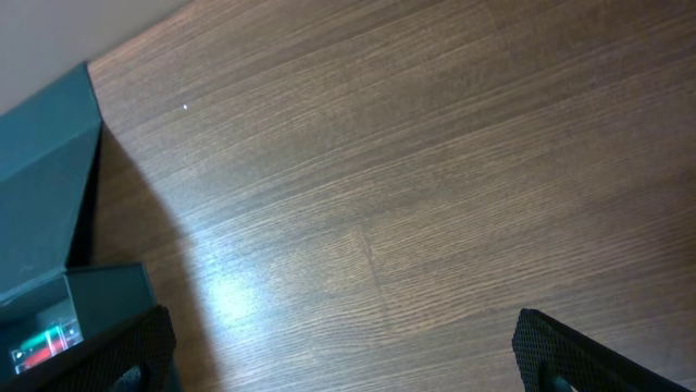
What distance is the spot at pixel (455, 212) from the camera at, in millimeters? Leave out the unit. 291
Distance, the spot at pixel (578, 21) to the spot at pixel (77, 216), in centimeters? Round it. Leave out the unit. 46
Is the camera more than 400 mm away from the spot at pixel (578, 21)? no
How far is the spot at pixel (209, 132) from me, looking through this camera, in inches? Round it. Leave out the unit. 14
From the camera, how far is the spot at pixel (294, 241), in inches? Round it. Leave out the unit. 13
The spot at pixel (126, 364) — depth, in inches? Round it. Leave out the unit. 3
